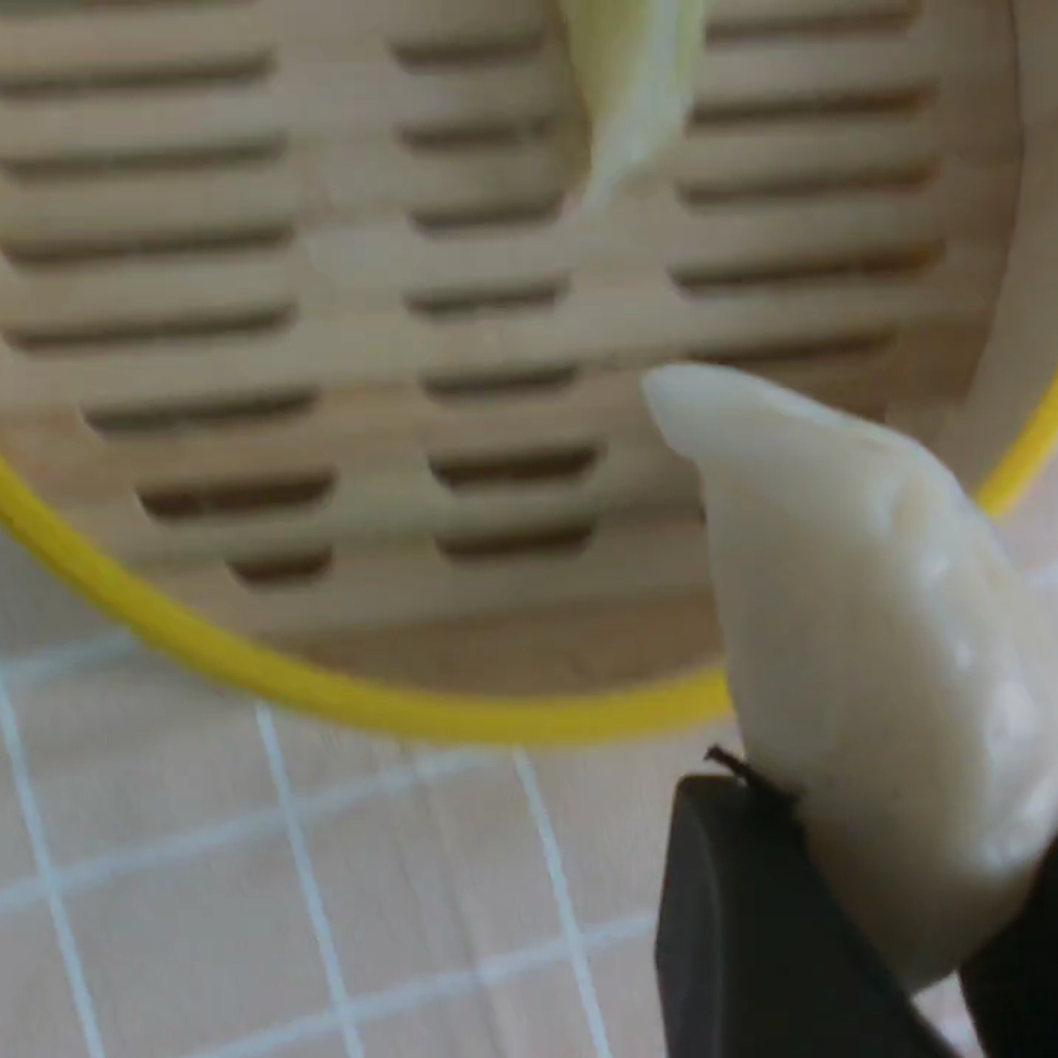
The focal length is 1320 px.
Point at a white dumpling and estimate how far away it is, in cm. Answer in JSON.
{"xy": [901, 681], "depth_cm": 10.0}
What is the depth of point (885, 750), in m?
0.101
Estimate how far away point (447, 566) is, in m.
0.241
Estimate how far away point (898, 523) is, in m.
0.102
